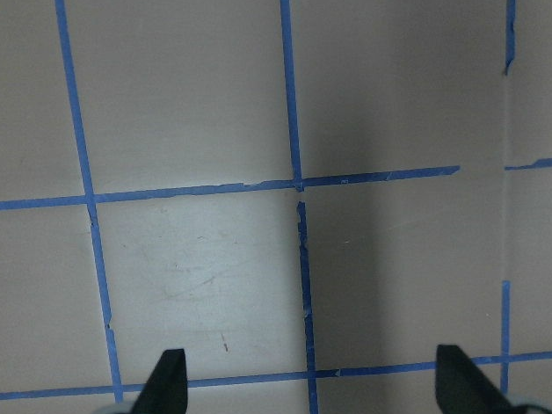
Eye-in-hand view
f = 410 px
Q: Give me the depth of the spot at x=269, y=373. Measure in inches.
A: 19.9 inches
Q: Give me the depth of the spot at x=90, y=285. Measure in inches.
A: 19.2 inches
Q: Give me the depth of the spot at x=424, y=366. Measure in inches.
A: 19.9 inches
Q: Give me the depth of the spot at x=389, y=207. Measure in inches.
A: 18.7 inches
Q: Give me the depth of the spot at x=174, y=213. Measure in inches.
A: 18.6 inches
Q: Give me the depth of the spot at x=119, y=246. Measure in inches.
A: 18.9 inches
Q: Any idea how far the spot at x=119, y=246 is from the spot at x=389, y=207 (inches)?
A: 12.6 inches
